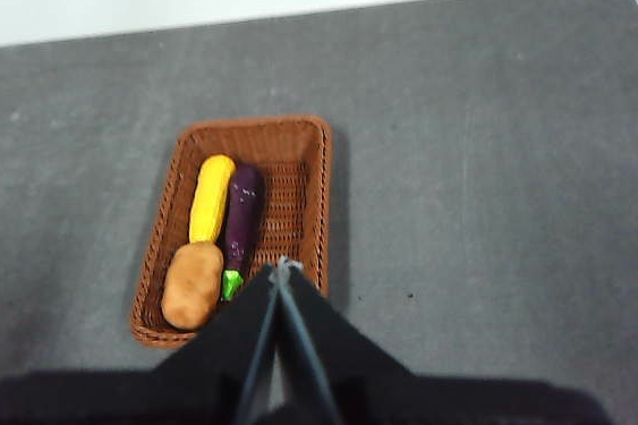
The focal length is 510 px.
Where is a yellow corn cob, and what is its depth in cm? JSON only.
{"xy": [210, 196], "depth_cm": 58.9}
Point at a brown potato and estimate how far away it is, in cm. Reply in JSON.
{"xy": [192, 286], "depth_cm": 50.8}
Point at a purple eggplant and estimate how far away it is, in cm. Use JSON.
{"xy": [243, 222], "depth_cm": 56.9}
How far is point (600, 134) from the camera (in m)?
0.617
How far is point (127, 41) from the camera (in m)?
0.885
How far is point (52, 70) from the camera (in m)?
0.861
